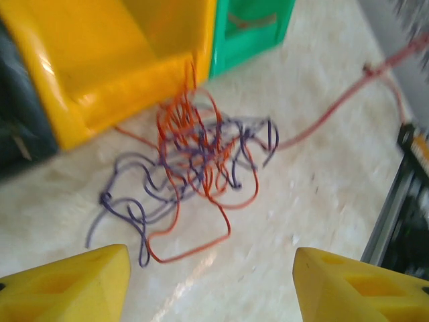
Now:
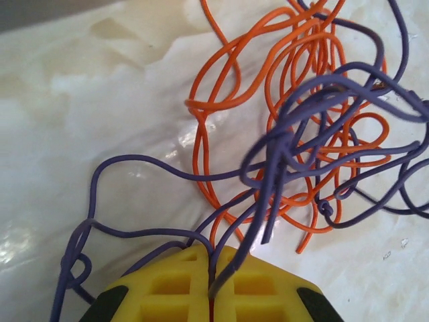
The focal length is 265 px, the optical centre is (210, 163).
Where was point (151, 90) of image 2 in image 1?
[80, 205]
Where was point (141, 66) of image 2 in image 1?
[73, 193]
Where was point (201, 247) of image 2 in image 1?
on the gripper
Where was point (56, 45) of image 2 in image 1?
[23, 191]
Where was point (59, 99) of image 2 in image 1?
[26, 221]
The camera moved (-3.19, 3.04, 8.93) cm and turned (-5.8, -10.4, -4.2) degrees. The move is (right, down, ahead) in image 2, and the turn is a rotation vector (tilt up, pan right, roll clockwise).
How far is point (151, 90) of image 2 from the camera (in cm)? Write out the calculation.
In image 1: (80, 205)
Lens distortion: small
Without the rotation = (80, 205) rotated by (5.8, 10.4, 4.2) degrees = (135, 169)
Disparity in y = 169 - 90 = 79 px
Pixels from centre = 169 - 163 = 6 px
Depth = (focal length * move down - pixels from centre * move ahead) / disparity = (265 * 3.04 - 6 * 8.93) / 79 = (805.6 - 53.58) / 79 = 752.02 / 79 = 9.5 cm
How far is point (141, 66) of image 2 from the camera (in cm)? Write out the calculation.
In image 1: (73, 193)
Lens distortion: small
Without the rotation = (73, 193) rotated by (5.8, 10.4, 4.2) degrees = (129, 157)
Disparity in y = 157 - 66 = 91 px
Pixels from centre = 157 - 163 = -6 px
Depth = (focal length * move down - pixels from centre * move ahead) / disparity = (265 * 3.04 - (-6) * 8.93) / 91 = (805.6 - (-53.58)) / 91 = 859.18 / 91 = 9.4 cm
